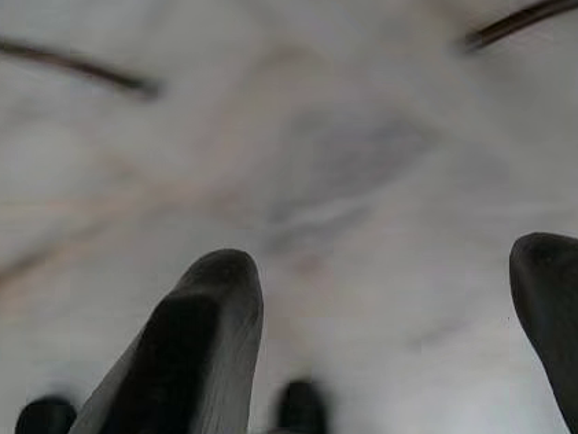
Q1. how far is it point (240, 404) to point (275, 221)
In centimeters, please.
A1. 57.1 centimeters.

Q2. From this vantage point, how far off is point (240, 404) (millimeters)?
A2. 85 millimeters.

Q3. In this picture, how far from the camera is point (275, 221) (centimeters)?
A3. 65.6 centimeters.

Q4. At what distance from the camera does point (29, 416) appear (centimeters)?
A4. 63.0 centimeters.

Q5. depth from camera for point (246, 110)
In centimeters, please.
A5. 72.5 centimeters.

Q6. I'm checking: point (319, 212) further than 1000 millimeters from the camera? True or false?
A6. False.

